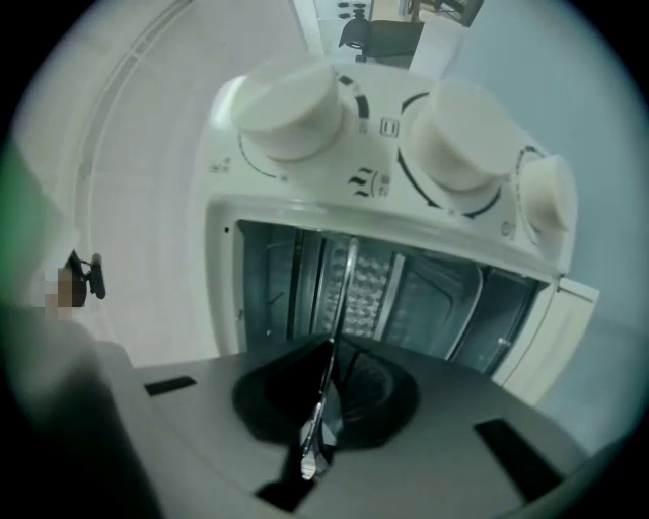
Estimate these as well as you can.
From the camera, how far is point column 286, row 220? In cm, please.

7.4 centimetres

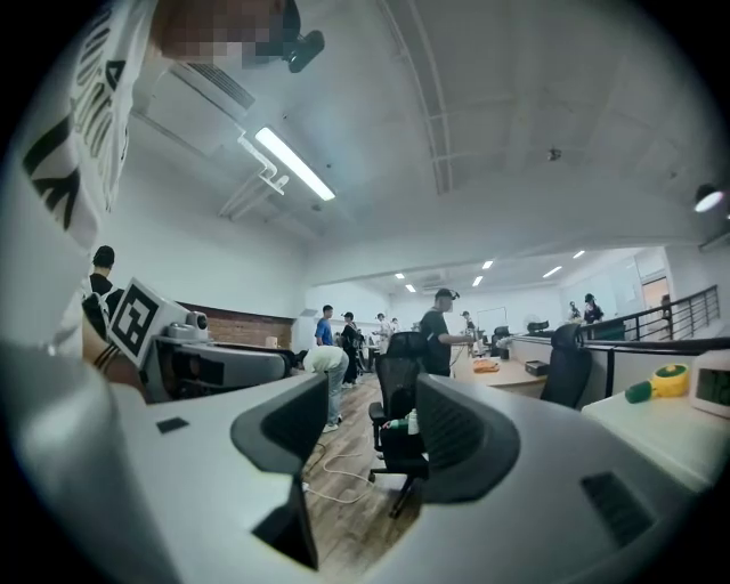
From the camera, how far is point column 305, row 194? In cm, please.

244.2 centimetres

